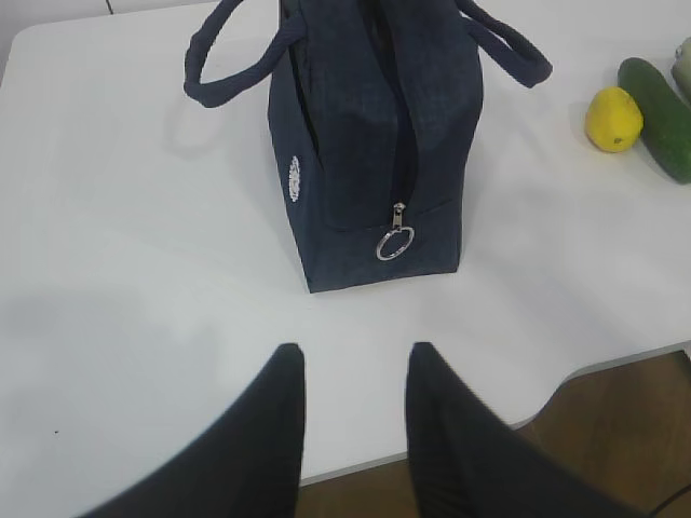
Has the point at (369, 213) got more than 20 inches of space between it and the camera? No.
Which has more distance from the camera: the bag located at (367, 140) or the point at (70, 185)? My answer is the point at (70, 185).
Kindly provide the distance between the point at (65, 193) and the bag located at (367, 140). roughly 12.4 inches
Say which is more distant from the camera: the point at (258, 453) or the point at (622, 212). I think the point at (622, 212).
